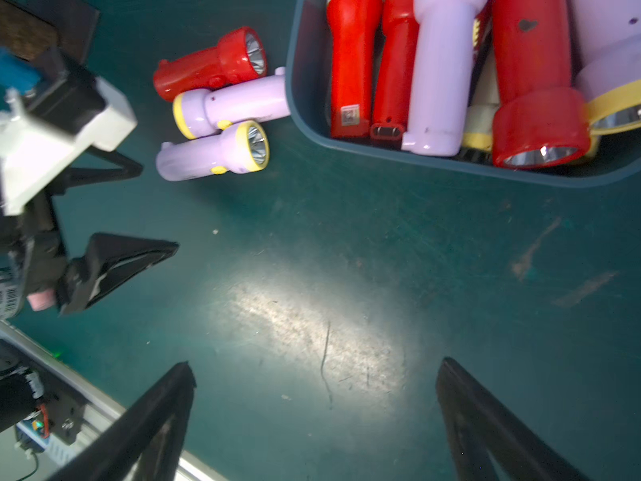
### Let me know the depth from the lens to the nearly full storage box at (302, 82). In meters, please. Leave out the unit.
0.222

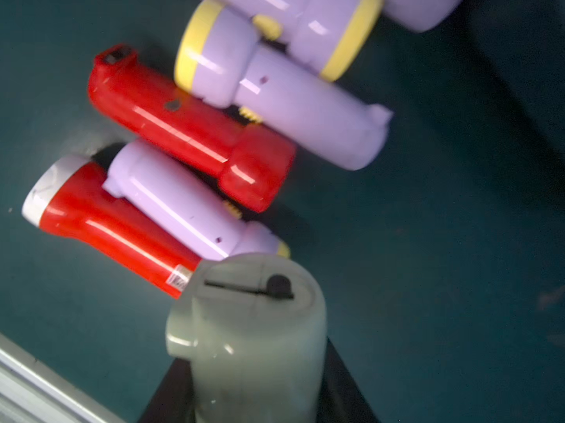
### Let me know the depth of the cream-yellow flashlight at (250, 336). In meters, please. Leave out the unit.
0.062

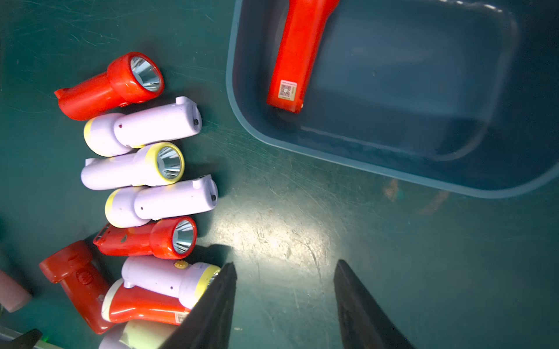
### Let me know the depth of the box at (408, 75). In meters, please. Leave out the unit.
0.193

